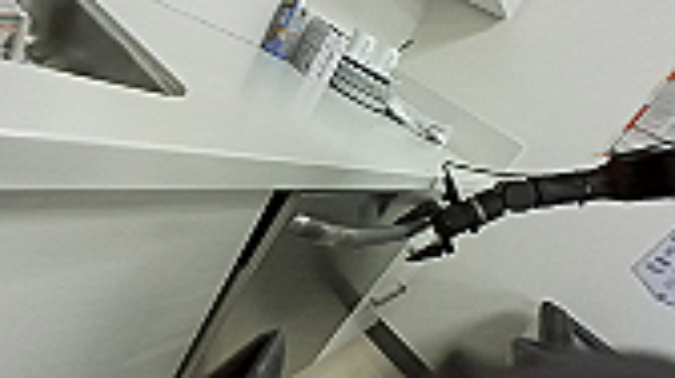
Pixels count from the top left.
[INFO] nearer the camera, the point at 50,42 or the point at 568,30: the point at 50,42
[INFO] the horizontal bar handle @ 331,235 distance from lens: 53.3 cm
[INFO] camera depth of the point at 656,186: 59.1 cm
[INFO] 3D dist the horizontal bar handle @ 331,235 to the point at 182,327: 25.0 cm
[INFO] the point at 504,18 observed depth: 138.3 cm
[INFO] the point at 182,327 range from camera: 52.3 cm
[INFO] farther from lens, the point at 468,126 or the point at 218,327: the point at 468,126
